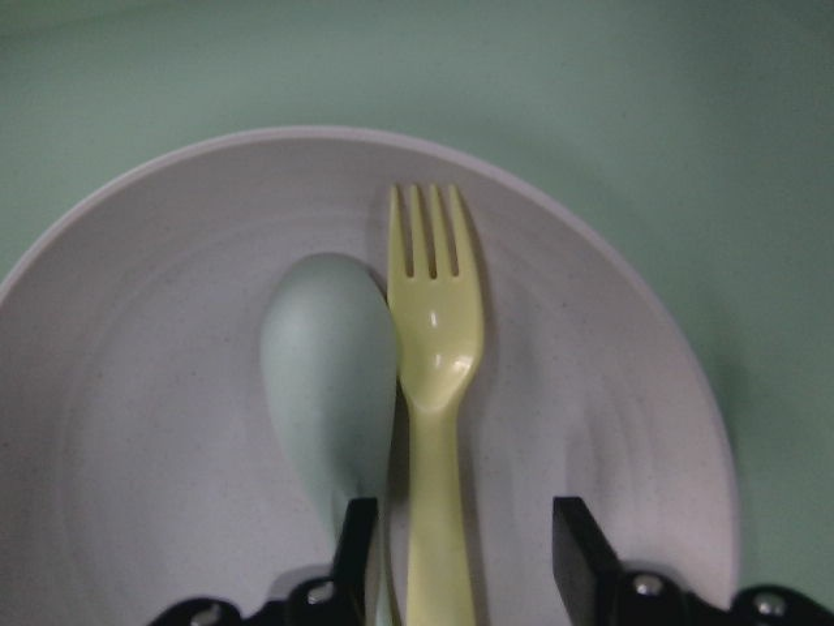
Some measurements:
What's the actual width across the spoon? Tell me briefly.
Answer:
1.3 inches wide.
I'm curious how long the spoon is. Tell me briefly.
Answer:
It measures roughly 2.9 inches.
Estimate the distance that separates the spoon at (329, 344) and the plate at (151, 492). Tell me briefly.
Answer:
It's about 2.9 inches.
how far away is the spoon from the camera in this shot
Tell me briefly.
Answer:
Looks like 6.1 inches.
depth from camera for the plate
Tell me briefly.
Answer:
Roughly 6.9 inches.
